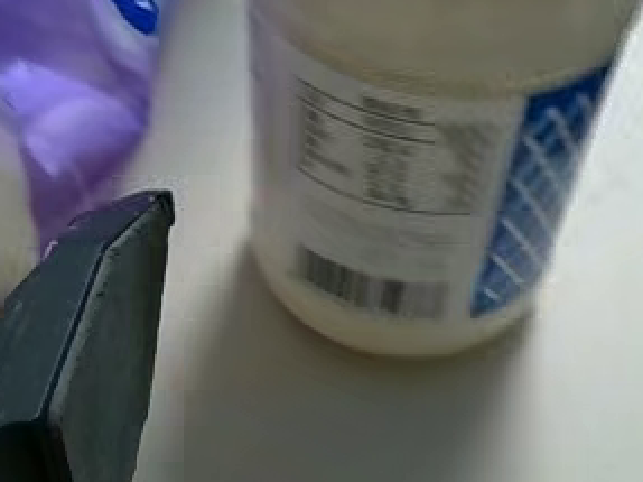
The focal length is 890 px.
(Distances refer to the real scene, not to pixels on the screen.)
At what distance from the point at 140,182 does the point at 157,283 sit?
102 millimetres

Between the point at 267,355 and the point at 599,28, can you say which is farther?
the point at 267,355

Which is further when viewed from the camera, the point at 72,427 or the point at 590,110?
the point at 590,110

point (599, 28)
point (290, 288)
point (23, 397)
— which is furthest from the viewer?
point (290, 288)

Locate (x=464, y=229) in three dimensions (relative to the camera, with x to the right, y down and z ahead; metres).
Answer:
(0.024, -0.002, 0.145)

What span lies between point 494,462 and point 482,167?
57mm

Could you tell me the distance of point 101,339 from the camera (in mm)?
81

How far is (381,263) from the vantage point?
0.498ft

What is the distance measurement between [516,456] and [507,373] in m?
0.017

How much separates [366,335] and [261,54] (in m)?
0.056

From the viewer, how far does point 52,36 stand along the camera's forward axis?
0.546ft

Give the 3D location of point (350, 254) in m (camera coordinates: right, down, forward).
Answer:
(0.005, 0.002, 0.152)

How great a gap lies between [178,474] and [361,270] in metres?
0.048

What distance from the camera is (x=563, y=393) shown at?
16.9 cm

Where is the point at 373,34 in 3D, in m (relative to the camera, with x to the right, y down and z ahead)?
(0.007, -0.029, 0.123)

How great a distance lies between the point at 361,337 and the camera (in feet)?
0.548

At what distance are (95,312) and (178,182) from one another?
0.128m

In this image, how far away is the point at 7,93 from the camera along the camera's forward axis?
15.4 cm

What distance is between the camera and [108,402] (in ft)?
0.270

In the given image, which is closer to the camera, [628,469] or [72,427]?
[72,427]

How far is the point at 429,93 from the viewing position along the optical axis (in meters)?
0.127

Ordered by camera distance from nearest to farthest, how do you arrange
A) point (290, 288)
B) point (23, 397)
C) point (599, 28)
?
1. point (23, 397)
2. point (599, 28)
3. point (290, 288)

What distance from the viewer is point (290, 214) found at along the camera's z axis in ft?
0.515
